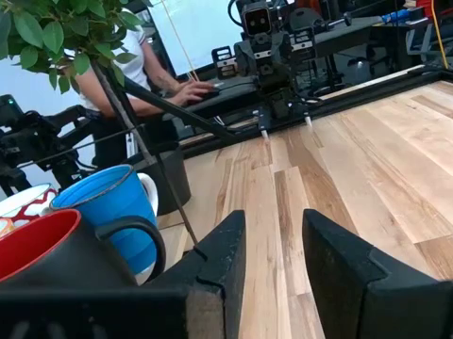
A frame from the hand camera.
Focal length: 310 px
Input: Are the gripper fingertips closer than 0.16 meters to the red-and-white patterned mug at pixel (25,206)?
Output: No
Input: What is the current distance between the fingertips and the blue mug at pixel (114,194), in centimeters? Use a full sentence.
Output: From the end effector fingertips to the blue mug at pixel (114,194) it is 22.9 centimeters.
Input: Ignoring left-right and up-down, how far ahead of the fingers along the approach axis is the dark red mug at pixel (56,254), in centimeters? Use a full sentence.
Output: Only counting the approach direction, the dark red mug at pixel (56,254) is forward of the fingertip plane by 7.0 centimeters.
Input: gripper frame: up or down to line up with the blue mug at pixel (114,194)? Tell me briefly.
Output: Move the gripper down.
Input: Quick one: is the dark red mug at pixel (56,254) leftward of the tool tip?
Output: Yes
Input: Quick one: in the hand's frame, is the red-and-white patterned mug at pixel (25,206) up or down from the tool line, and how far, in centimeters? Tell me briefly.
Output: Move 9.8 centimeters down.
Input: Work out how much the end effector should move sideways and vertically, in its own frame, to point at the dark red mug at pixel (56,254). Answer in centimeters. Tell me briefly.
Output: Go 13.5 centimeters left and 6.5 centimeters down.
